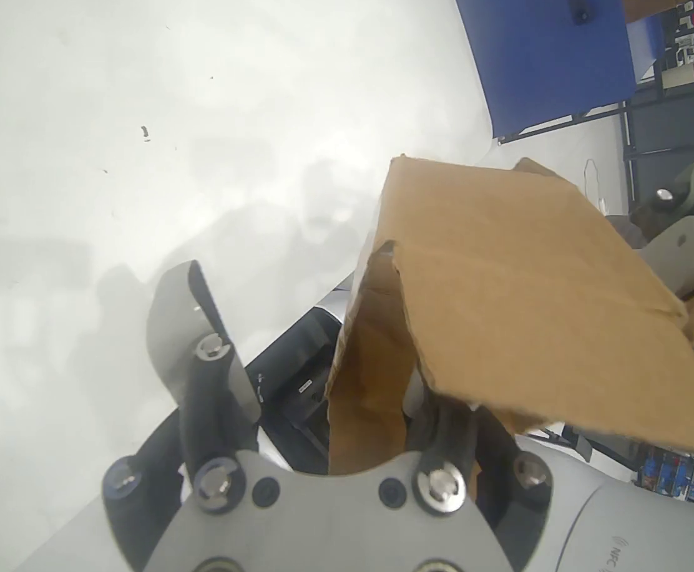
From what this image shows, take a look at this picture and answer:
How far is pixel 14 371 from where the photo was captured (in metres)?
0.181

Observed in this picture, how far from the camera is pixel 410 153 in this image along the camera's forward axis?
408 mm

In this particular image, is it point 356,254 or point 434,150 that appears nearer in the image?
point 356,254

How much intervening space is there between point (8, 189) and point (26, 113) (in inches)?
2.09

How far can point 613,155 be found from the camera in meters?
3.043

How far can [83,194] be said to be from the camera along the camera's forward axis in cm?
20.1

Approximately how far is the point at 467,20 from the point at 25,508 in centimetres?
82.0

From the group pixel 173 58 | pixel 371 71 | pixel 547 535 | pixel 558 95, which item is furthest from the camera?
pixel 558 95

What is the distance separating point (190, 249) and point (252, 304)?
7.4 cm

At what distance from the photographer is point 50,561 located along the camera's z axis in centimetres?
18.9

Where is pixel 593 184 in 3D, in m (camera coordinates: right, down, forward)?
(2.221, -0.910, 2.678)

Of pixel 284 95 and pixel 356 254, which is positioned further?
pixel 356 254

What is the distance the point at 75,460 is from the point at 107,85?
283 mm

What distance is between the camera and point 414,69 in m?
0.406

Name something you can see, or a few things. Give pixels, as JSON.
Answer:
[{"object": "carton", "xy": [507, 268]}]

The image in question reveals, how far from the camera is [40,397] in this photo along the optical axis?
0.626 feet

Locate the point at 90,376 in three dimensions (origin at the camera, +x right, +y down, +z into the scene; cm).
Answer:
(-19.3, 6.8, 20.9)

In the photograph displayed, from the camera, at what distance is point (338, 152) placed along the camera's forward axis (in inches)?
13.25
